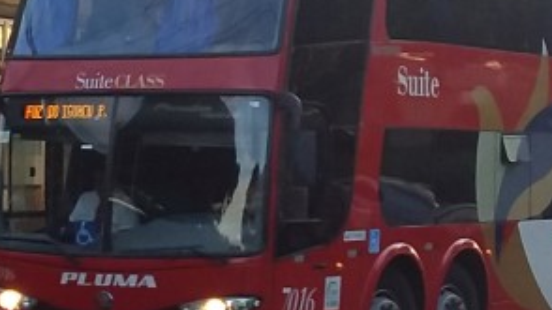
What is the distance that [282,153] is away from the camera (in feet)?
41.7

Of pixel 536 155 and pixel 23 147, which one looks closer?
pixel 23 147

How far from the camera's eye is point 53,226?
13.0 m

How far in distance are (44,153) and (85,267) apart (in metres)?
1.05

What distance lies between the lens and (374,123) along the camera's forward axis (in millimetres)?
13982

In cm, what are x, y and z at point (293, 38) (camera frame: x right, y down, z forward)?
(14, -90, 1290)

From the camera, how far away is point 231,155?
12698 millimetres

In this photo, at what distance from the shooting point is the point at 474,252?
15597mm

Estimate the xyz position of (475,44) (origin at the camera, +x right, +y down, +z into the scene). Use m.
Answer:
(1.87, -1.03, 15.59)

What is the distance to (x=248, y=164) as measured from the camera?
41.6 feet

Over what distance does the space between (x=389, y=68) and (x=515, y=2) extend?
264 cm

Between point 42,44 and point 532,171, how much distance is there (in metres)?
5.49

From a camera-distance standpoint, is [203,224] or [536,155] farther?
[536,155]

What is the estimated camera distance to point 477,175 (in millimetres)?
15698

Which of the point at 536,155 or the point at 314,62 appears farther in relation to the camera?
the point at 536,155

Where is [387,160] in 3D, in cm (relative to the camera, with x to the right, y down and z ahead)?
(95, 5, 1419)

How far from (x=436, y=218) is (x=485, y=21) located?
2072 millimetres

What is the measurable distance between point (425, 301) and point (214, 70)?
10.9 feet

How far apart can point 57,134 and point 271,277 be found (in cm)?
207

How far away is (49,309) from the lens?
13.0 meters

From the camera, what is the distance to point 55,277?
510 inches
